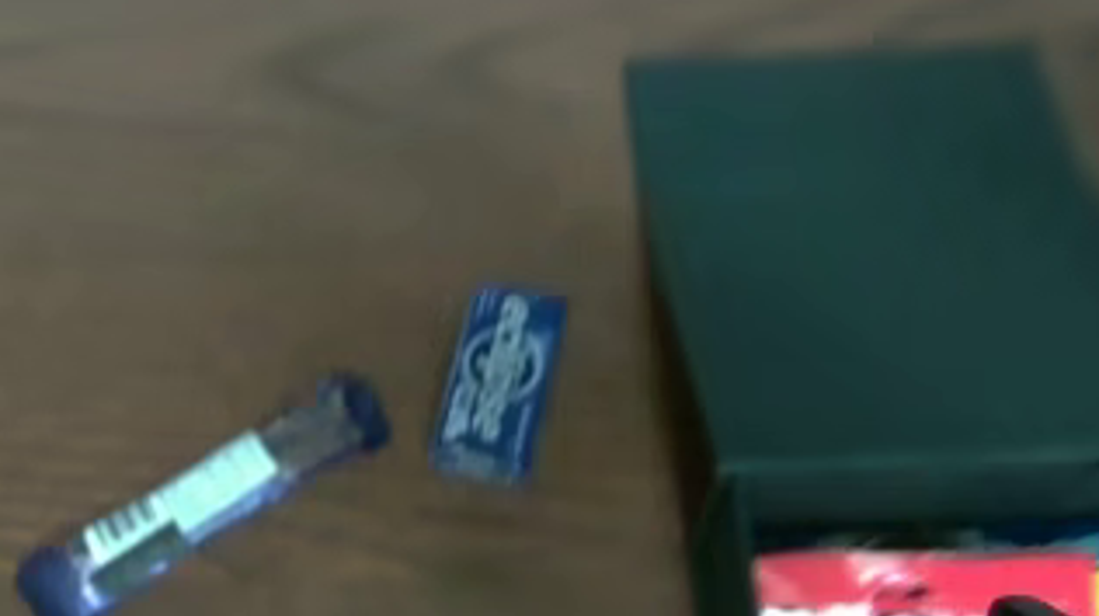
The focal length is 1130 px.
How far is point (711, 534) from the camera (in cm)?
38.1
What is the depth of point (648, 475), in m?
0.441
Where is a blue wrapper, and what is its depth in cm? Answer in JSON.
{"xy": [516, 321], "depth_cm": 45.4}
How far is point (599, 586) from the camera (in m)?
0.420
